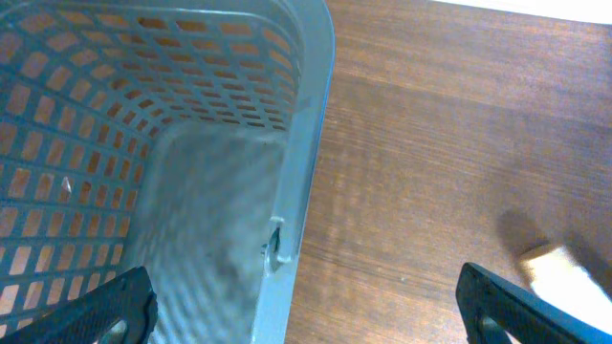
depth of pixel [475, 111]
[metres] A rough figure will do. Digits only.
0.43

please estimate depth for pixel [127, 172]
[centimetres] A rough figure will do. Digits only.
40

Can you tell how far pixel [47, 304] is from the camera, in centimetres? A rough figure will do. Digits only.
31

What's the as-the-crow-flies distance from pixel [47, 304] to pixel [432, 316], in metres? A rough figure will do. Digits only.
0.43

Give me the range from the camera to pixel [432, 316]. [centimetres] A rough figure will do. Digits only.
39

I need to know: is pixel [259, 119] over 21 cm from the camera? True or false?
True.

